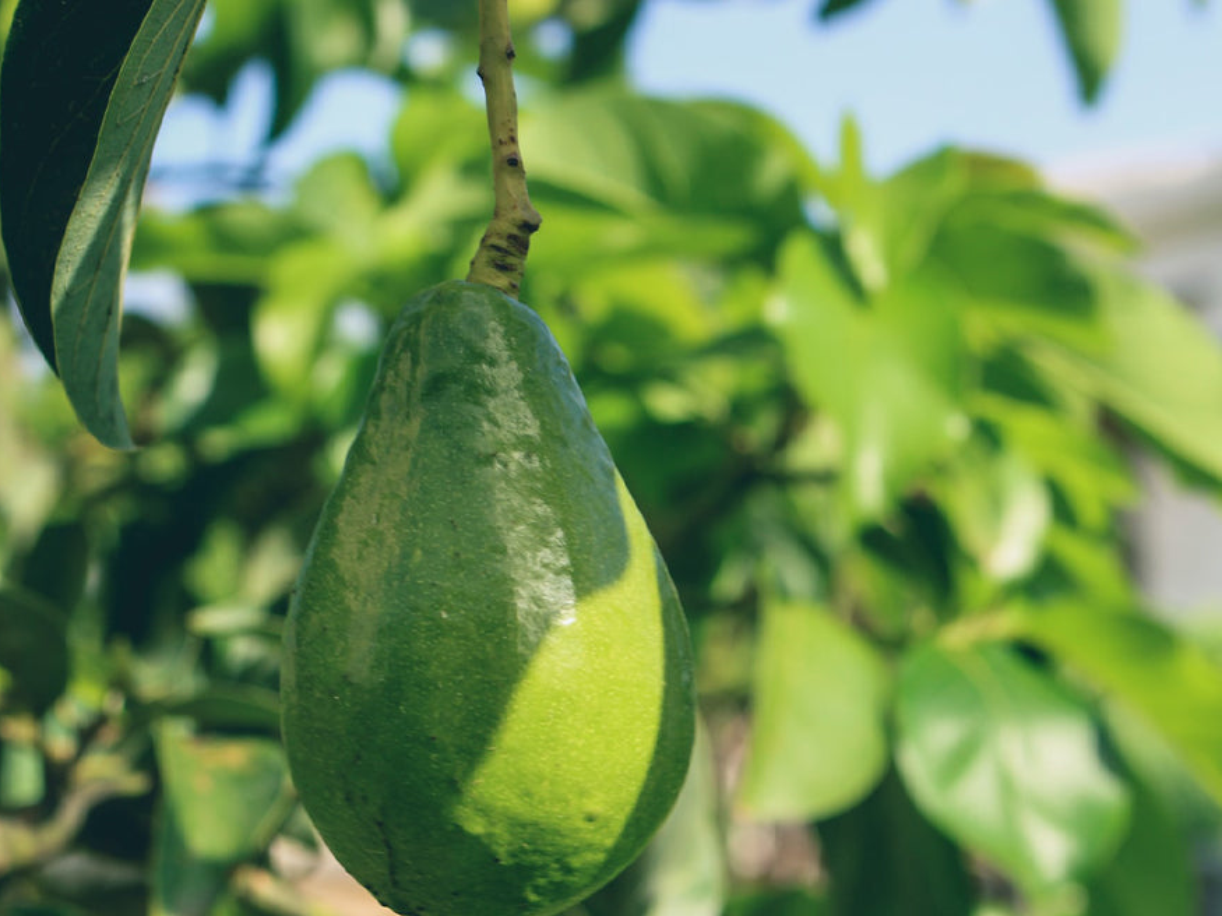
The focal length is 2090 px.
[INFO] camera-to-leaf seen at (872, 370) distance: 26.5 inches
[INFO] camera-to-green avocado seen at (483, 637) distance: 16.5 inches
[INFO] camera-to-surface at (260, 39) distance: 29.2 inches
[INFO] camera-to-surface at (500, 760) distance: 16.4 inches
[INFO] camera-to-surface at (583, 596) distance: 16.7 inches
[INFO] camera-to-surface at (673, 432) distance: 30.0 inches
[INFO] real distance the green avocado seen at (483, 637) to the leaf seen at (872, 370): 11.5 inches
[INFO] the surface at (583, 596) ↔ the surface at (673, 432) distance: 13.6 inches
